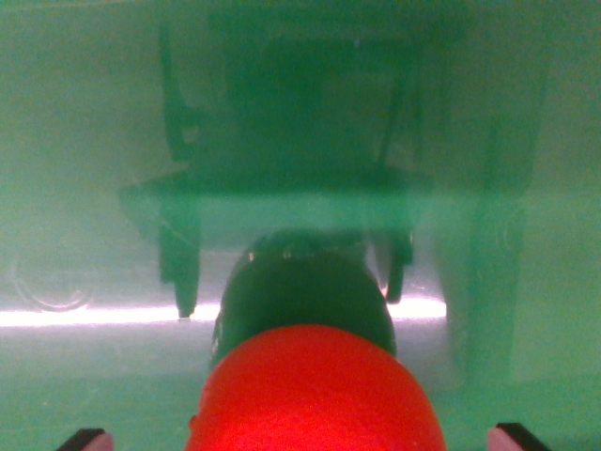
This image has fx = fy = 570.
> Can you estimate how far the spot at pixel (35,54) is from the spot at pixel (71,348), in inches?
~3.5in
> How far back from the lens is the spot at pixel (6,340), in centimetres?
~18.0cm
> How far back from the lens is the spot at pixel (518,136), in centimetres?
~16.9cm
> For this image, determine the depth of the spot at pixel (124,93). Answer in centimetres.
~16.0cm
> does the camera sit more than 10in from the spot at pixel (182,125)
no
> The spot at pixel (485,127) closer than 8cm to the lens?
no
